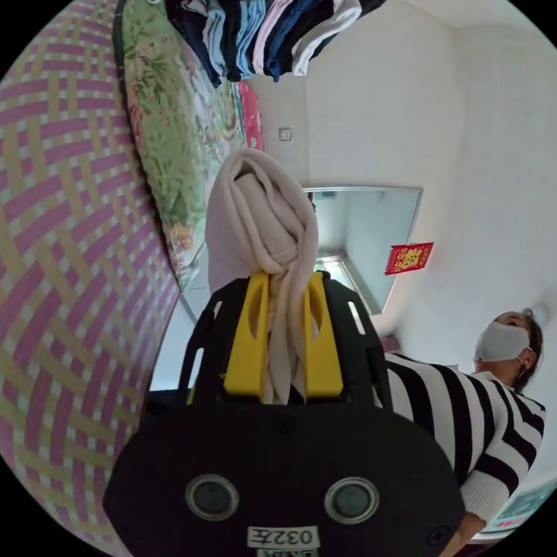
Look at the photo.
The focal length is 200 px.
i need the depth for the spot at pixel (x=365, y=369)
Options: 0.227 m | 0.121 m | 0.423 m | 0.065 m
0.065 m
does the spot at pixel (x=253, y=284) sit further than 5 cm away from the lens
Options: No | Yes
Yes
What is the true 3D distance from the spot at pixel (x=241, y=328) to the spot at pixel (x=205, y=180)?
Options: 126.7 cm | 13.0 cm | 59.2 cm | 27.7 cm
27.7 cm
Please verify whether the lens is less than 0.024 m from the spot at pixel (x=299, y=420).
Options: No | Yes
No
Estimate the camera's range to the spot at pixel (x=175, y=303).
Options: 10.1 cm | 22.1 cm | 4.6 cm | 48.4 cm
22.1 cm
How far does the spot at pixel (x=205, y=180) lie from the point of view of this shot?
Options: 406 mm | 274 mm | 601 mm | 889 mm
274 mm
